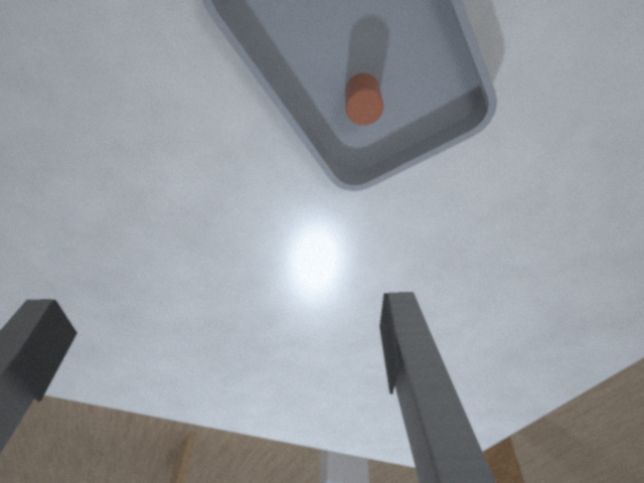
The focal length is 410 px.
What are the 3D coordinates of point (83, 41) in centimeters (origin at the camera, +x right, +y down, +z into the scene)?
(-16.9, -14.2, 29.0)

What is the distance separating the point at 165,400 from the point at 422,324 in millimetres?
625

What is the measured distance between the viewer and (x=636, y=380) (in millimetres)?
2146

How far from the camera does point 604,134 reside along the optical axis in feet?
1.074

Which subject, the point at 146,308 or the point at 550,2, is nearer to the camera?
the point at 550,2

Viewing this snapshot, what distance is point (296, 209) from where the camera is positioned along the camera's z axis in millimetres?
385

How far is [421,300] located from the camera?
0.467 m

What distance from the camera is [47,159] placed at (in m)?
0.355

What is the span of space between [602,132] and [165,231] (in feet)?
1.297

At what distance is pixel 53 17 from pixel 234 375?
465 mm

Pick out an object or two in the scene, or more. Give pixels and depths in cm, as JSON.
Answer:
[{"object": "tray", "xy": [376, 44], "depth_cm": 28.4}, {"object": "cylinder", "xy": [363, 99], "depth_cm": 27.8}]

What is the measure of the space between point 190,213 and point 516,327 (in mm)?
398

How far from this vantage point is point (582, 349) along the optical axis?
0.523 meters

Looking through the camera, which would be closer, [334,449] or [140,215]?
[140,215]

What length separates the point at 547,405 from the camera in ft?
2.035

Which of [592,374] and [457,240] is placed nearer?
[457,240]

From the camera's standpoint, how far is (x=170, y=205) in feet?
1.264

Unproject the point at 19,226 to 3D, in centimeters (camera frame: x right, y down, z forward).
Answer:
(-30.1, -1.5, 40.7)
